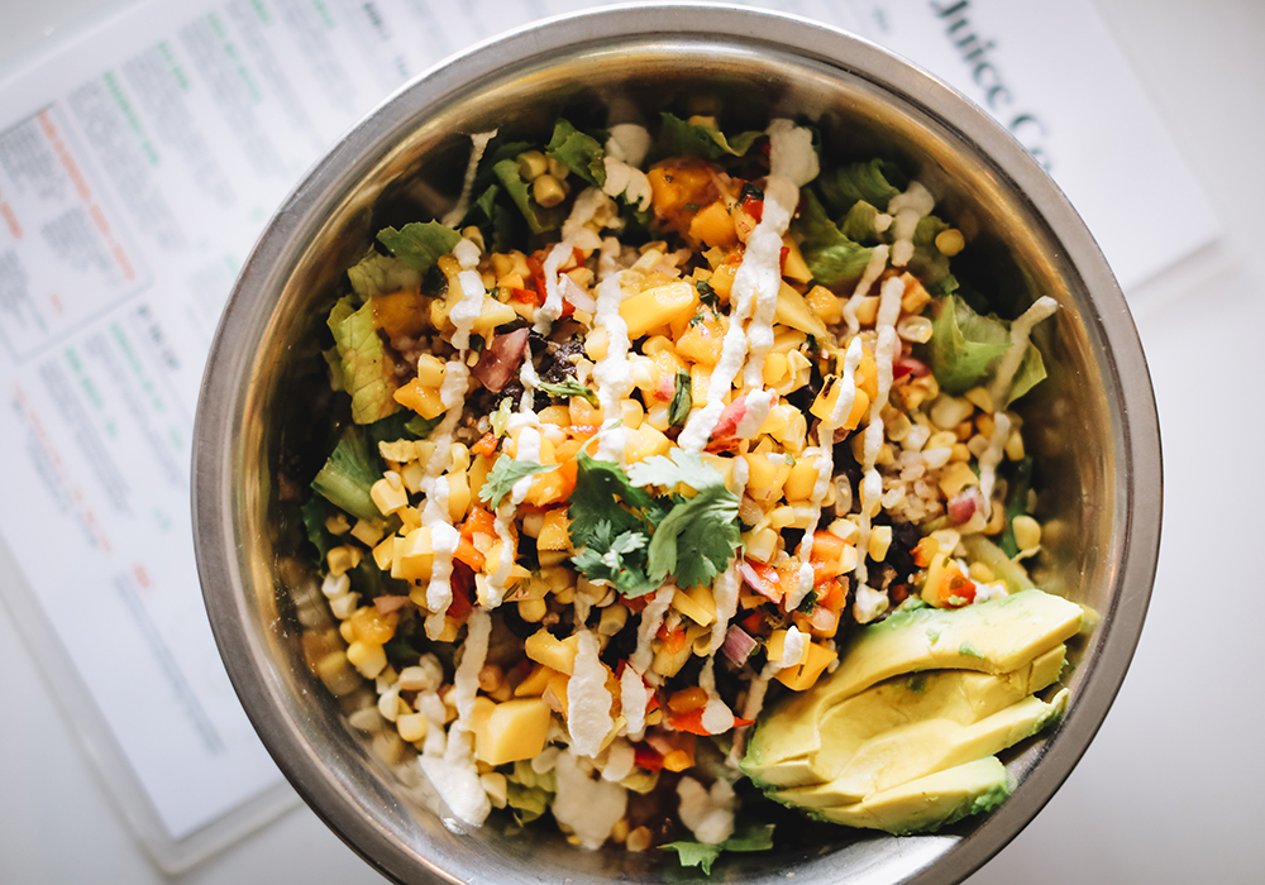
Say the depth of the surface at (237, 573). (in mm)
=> Estimated at 229 mm.
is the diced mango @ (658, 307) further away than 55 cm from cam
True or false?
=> False
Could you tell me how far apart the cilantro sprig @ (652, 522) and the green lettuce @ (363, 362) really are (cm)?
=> 8.3 cm or so.
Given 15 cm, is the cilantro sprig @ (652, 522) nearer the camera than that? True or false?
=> False
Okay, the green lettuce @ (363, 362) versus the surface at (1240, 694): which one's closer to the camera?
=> The green lettuce @ (363, 362) is nearer the lens.
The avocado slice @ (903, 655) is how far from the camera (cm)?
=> Its depth is about 24.2 cm.
